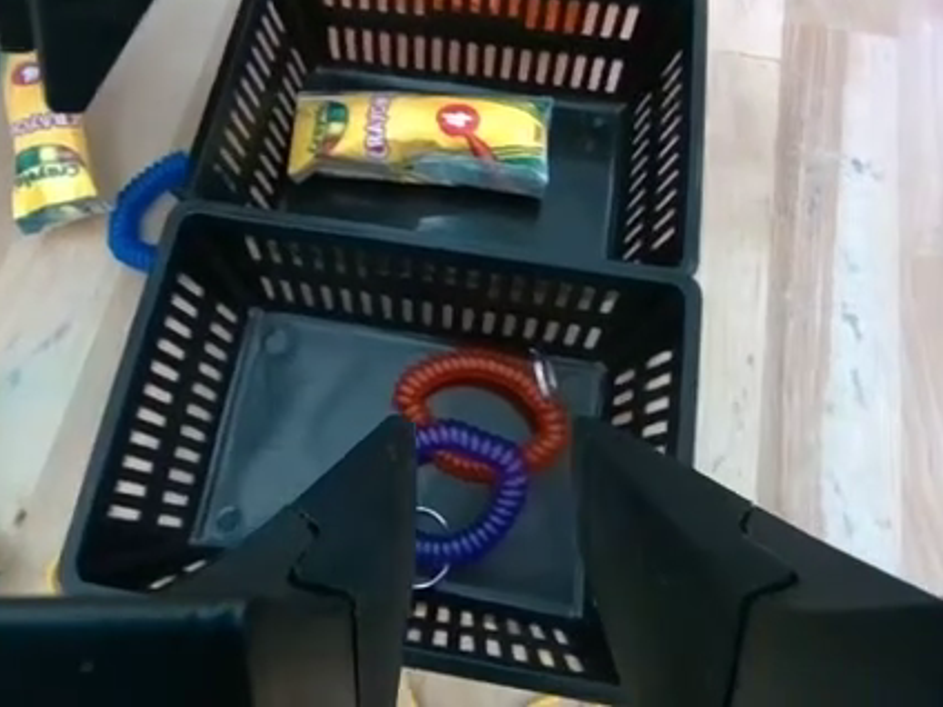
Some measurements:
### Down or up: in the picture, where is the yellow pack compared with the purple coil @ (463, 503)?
Up

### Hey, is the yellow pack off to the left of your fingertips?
Yes

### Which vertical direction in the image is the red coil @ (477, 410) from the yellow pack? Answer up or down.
Down

